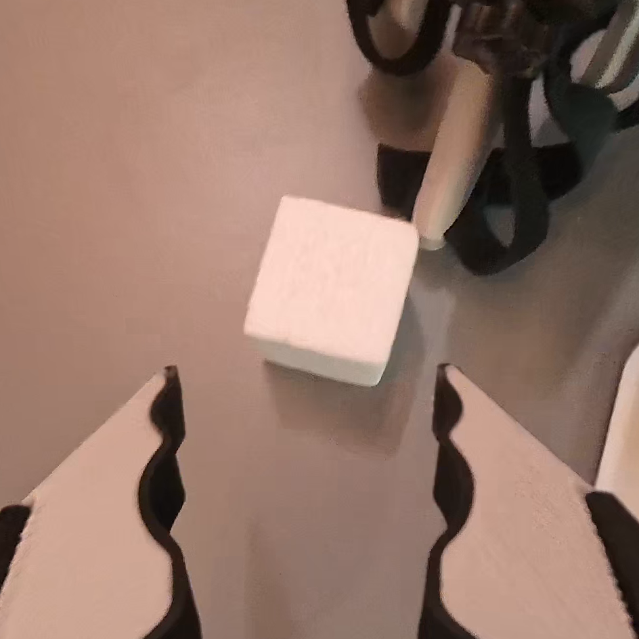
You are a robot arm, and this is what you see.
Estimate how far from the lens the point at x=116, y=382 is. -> ~22.8 centimetres
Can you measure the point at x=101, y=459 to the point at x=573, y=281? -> ~20.3 centimetres
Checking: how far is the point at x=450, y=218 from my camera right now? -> ~21.6 centimetres
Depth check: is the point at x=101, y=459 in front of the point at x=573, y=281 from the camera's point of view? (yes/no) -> yes
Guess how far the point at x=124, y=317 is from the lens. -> ~23.6 centimetres
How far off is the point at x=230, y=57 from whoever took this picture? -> ~26.6 centimetres
